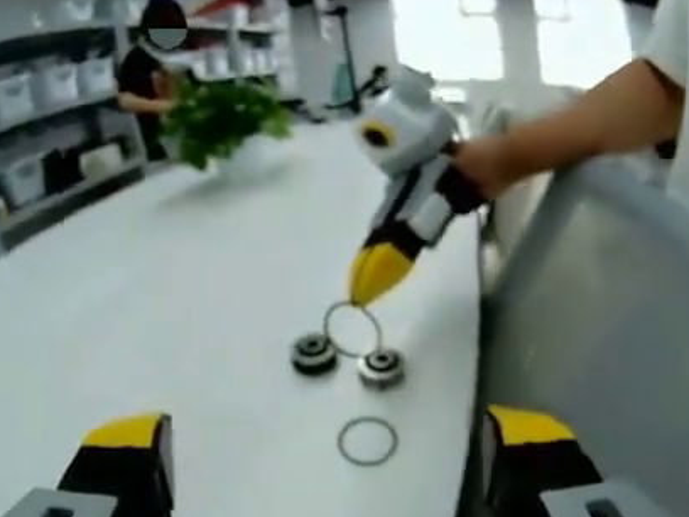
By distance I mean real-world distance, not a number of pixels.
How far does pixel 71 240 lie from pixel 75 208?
1.96m

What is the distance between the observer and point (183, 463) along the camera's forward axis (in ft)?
0.75

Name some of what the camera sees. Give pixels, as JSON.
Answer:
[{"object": "short white sleeve", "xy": [671, 34]}]

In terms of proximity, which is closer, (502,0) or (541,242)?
(541,242)

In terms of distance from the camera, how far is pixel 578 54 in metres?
3.68

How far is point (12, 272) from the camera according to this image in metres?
0.59

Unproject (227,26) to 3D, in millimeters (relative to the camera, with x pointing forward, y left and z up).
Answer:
(2868, 1122, 2299)

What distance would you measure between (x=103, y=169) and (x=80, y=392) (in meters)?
2.42

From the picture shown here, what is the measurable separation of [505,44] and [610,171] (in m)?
5.21

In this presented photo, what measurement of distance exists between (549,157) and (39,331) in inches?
26.93

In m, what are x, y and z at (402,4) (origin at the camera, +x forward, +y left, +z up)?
(4.202, -0.915, 3.654)

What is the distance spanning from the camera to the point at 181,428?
0.26 meters

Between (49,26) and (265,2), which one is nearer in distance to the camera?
(49,26)

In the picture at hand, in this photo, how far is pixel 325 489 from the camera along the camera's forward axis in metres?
0.21

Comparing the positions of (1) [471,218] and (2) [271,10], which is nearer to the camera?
(1) [471,218]

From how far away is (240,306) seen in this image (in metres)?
0.42

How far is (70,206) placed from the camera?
2.08 m

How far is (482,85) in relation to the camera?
4394mm
